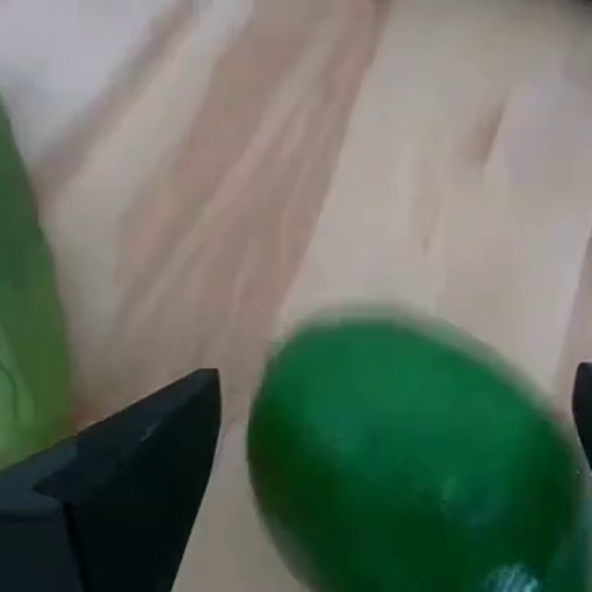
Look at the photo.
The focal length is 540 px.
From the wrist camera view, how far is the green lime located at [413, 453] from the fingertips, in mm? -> ~14 millimeters.
